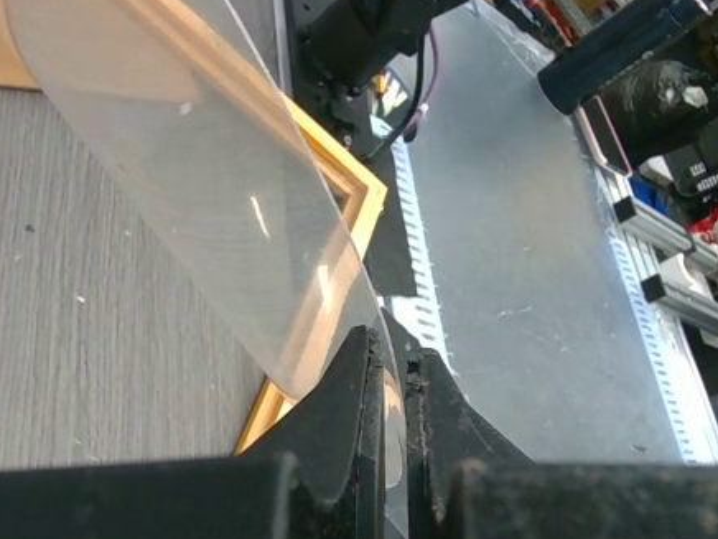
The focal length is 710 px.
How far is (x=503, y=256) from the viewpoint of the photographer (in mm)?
633

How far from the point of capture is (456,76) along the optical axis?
2.434 ft

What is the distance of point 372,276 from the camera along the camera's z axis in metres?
0.502

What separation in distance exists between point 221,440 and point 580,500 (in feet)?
1.151

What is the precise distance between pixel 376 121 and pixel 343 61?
0.213ft

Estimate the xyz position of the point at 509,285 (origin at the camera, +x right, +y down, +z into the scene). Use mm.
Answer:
(134, 15, 619)

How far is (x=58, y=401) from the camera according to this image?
12.75 inches

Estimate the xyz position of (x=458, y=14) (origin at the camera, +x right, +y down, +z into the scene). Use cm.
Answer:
(11.7, -29.7, 82.3)

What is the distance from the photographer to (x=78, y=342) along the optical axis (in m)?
0.342

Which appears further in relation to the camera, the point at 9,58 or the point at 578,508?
the point at 9,58

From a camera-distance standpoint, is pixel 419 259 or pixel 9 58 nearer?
pixel 9 58

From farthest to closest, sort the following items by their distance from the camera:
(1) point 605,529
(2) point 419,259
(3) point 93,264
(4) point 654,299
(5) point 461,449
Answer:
(4) point 654,299 > (2) point 419,259 > (3) point 93,264 > (5) point 461,449 > (1) point 605,529

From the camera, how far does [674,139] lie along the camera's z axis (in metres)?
3.137

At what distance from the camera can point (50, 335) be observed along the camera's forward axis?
335 millimetres

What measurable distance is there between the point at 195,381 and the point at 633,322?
0.542 m

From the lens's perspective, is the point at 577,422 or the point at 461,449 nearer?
the point at 461,449

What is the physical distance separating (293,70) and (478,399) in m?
0.283

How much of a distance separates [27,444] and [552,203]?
586mm

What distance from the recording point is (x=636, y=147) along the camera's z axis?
3199 mm

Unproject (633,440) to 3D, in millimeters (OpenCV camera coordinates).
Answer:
(254, 159, 637)

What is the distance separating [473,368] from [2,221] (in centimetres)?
32.5

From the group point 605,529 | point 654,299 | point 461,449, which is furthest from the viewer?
point 654,299

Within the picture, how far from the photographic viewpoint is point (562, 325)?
0.649m
